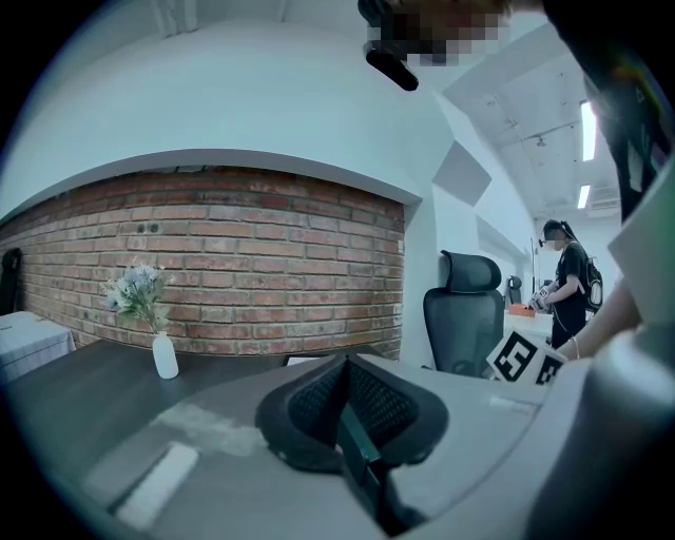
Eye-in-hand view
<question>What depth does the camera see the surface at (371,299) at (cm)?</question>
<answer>66.8 centimeters</answer>
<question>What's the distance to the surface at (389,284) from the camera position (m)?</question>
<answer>0.707 meters</answer>
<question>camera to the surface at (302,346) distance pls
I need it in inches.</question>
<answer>21.7 inches</answer>
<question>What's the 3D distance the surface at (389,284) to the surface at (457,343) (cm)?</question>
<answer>36.6 centimeters</answer>
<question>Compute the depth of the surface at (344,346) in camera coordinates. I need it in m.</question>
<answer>0.616 meters</answer>
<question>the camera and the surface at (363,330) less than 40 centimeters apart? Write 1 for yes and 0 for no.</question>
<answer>0</answer>
